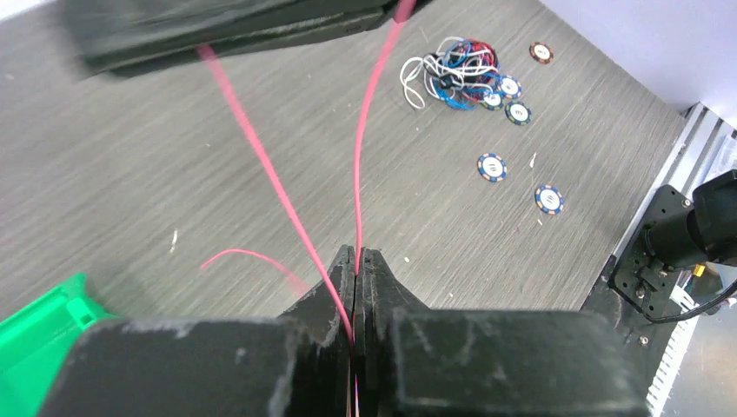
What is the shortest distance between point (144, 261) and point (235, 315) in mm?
103

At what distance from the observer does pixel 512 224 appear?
1.518ft

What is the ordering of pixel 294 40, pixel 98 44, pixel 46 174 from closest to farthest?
pixel 98 44 < pixel 294 40 < pixel 46 174

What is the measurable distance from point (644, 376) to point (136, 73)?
0.54m

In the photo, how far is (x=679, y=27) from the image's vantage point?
577 millimetres

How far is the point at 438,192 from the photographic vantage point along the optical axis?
45.7cm

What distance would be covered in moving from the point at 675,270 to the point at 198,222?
575mm

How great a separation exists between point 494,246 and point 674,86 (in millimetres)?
488

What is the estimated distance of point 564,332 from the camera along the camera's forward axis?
0.110 feet

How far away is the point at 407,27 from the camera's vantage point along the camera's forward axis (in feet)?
1.80

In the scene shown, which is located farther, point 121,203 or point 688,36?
point 688,36

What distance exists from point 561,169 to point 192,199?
466 millimetres

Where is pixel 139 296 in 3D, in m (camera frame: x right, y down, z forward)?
(-0.214, 0.082, 0.348)

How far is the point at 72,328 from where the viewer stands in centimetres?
32.5

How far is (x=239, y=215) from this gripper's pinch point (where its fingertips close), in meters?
0.28

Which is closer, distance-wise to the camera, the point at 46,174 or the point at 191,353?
the point at 191,353

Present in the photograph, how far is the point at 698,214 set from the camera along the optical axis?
41.0 cm

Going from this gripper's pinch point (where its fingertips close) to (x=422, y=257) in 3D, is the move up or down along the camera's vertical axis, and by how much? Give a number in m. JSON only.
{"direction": "down", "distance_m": 0.036}

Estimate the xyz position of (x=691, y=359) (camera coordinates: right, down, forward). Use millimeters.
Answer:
(386, 179, 444)

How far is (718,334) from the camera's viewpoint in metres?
0.47

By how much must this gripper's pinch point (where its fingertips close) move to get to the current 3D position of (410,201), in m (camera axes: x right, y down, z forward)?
(0.053, -0.027, 0.295)

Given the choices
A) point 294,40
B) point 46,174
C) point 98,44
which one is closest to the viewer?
point 98,44

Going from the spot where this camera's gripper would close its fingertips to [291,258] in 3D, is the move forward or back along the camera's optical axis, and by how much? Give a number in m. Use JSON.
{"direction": "forward", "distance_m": 0.242}

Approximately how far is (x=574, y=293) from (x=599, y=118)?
11.20 inches

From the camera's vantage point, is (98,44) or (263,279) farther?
(263,279)

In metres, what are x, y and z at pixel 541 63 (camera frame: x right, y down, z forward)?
(0.270, -0.227, 0.582)

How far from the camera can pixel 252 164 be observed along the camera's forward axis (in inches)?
16.51
